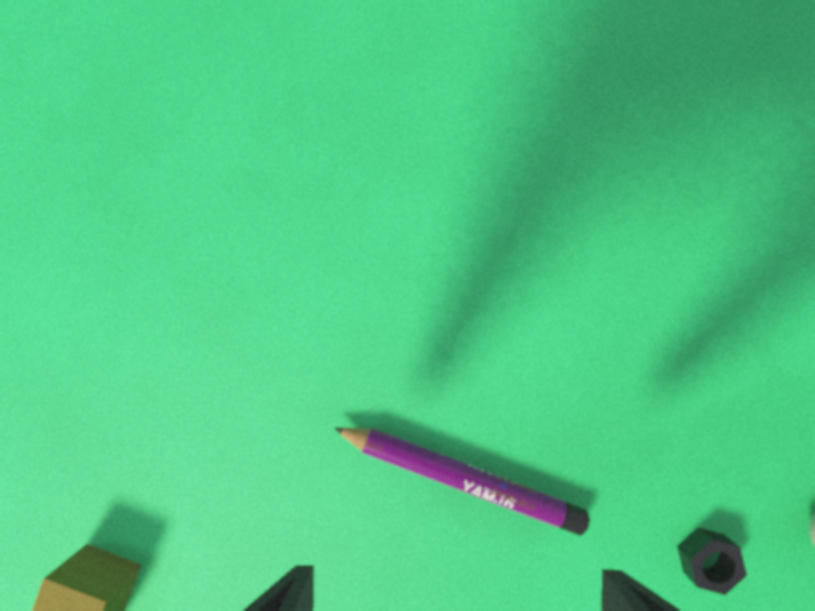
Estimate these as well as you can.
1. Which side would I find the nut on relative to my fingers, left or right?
right
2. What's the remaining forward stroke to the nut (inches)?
approx. 1.7 inches
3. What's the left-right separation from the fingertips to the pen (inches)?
0.3 inches to the right
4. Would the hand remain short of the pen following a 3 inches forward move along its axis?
no
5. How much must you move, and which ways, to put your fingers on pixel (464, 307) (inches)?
0.2 inches to the right / 2.5 inches up / 1.8 inches forward
